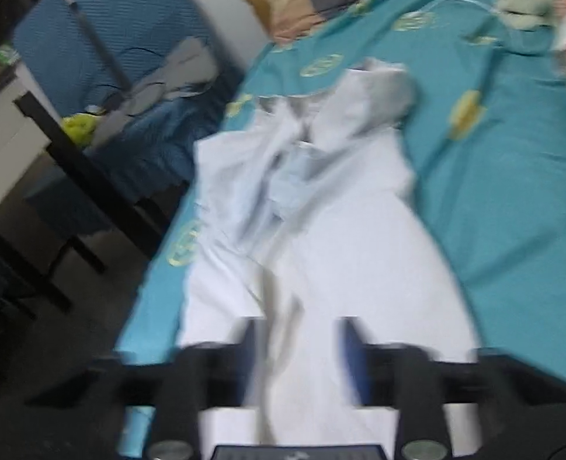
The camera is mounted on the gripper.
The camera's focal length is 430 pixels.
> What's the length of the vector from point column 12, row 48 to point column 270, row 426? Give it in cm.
Straight line: 190.9 centimeters.
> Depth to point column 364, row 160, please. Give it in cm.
The camera is 42.8 centimeters from point column 364, row 160.
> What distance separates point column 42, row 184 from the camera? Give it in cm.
Roughly 129.9 centimeters.
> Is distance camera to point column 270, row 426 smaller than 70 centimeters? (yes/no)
Yes.
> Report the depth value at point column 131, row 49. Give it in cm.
Around 133.3 centimeters.
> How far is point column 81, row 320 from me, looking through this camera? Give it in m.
Depth: 1.469 meters.
